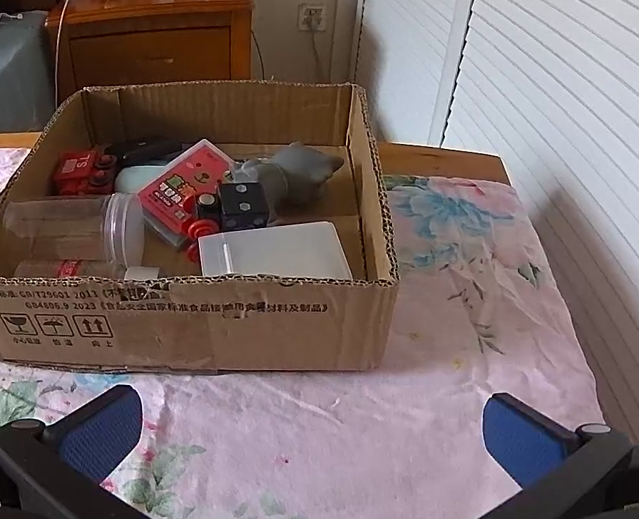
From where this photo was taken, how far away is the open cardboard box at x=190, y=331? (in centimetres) 27.6
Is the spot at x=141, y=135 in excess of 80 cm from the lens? No.
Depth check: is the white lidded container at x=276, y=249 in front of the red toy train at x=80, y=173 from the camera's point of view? Yes.
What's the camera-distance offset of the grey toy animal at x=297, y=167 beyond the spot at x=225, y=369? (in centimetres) 7.1
